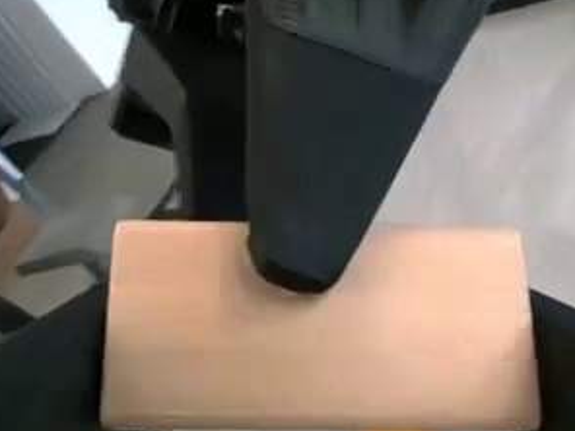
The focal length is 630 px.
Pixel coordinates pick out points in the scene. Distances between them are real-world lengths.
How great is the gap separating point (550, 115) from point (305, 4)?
36.8cm

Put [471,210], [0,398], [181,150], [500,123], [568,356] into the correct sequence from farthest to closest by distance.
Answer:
[500,123] → [471,210] → [181,150] → [568,356] → [0,398]

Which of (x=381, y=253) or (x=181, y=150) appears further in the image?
(x=181, y=150)

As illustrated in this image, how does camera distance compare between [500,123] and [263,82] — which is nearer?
[263,82]

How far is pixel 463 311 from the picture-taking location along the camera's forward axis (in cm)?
9.0

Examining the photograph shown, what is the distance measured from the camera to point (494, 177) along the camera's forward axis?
1.316 ft

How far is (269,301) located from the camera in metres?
0.090

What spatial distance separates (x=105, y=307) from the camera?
9.1cm

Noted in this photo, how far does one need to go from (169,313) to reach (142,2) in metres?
0.099

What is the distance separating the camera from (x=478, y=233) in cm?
9.3

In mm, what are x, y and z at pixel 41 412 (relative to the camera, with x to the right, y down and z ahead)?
(-28, 22, 69)

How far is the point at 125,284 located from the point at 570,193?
0.324 meters

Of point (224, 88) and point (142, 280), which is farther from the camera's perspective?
point (224, 88)

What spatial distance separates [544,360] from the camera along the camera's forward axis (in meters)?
0.091

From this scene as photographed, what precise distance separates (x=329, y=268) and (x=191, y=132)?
2.22 inches

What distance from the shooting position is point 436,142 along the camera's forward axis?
1.513 feet

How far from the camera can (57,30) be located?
2934 millimetres

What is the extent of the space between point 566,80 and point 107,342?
421 millimetres

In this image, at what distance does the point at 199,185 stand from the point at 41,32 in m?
3.139

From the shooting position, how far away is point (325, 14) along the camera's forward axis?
90 mm

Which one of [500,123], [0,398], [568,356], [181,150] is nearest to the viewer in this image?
[0,398]

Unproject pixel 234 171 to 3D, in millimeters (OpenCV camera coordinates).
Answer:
(-11, -9, 130)

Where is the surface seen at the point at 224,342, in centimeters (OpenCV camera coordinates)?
(-0.9, 1.8, 8.9)
